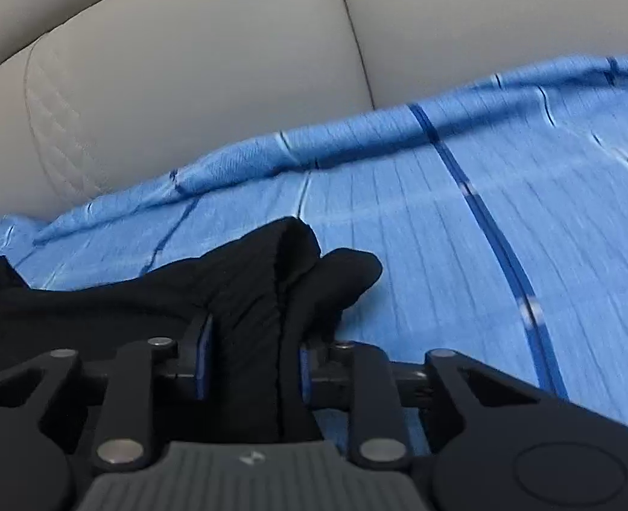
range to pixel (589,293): 157 mm.
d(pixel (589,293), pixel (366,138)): 227 mm.
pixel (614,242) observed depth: 172 mm.
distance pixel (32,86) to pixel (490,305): 527 mm.
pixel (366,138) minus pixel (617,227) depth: 165 mm.
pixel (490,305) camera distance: 174 mm.
